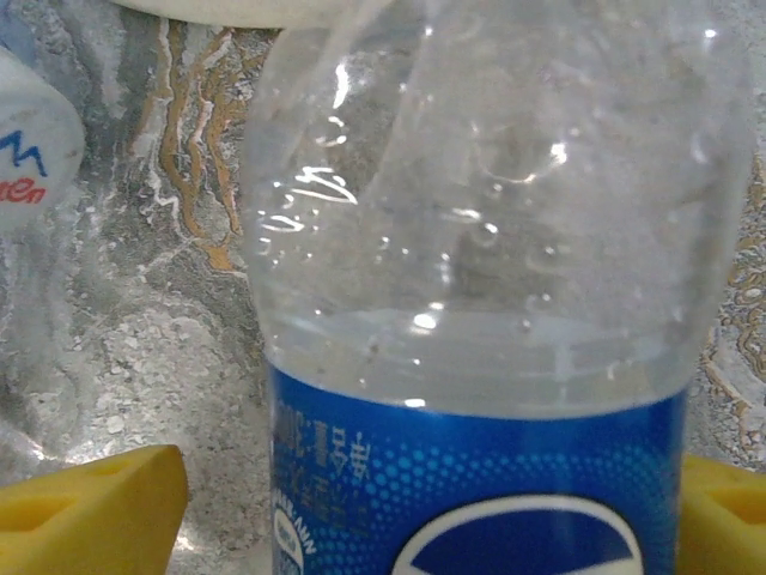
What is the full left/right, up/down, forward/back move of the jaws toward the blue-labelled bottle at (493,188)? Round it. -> 2 cm to the right, 5 cm up, 3 cm forward.
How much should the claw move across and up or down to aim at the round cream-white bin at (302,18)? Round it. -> 2 cm to the left, 8 cm up.
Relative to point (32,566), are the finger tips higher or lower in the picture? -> Higher.
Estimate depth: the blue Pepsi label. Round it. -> Approx. 6 cm.
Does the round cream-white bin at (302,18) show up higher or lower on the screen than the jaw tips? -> Higher.
